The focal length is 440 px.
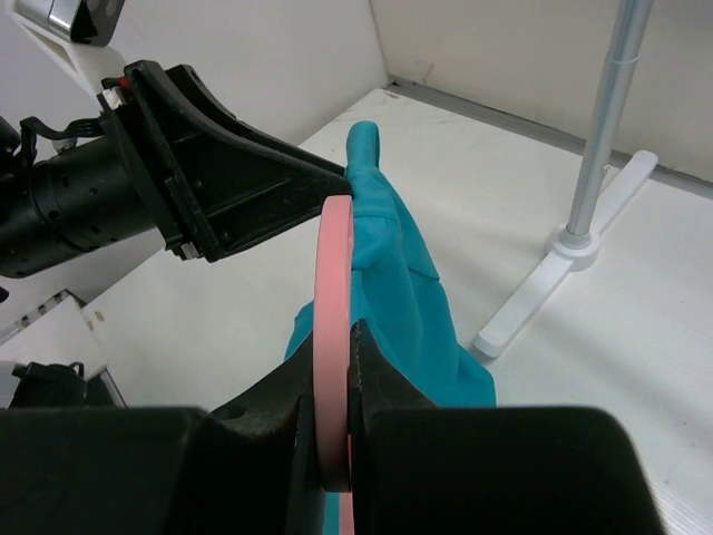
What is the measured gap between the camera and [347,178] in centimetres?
24.6

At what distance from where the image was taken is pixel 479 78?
2.439ft

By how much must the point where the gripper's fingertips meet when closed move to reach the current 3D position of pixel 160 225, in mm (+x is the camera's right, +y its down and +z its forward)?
(-96, -42, 76)

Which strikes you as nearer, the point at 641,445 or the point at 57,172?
the point at 57,172

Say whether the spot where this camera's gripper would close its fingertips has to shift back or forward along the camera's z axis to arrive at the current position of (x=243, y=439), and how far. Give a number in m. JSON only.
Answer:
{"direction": "back", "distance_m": 0.107}

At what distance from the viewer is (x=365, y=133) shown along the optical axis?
0.30 metres

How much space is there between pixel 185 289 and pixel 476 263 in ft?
1.42

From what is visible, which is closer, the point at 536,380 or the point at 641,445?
the point at 641,445

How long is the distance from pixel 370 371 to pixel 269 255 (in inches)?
23.50

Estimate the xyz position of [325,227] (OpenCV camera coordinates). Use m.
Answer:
(-0.008, -0.011, 0.110)

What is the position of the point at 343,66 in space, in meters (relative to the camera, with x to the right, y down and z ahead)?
(-0.029, -0.396, 0.850)

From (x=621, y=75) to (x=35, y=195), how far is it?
0.41 metres

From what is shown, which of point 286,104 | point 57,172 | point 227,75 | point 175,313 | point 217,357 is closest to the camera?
point 57,172

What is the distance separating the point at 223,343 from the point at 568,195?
51.3cm

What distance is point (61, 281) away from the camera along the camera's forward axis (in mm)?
745

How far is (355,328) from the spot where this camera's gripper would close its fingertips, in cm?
1.7

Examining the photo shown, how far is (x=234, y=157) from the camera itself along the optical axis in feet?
0.73

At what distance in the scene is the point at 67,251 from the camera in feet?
0.79

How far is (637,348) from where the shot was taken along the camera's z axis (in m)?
0.46

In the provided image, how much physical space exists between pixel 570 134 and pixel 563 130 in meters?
0.01

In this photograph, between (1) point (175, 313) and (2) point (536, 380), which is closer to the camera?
(2) point (536, 380)

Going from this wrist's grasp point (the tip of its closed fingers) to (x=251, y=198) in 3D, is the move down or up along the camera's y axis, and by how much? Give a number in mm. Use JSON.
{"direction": "up", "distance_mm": 57}

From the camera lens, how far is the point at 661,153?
59.4 cm

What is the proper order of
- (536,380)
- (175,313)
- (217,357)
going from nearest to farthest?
(536,380) → (217,357) → (175,313)

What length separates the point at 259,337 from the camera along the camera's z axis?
0.58 metres

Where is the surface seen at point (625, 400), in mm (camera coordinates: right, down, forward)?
(262, 128, 428)

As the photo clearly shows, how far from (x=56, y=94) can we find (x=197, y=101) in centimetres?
49.9
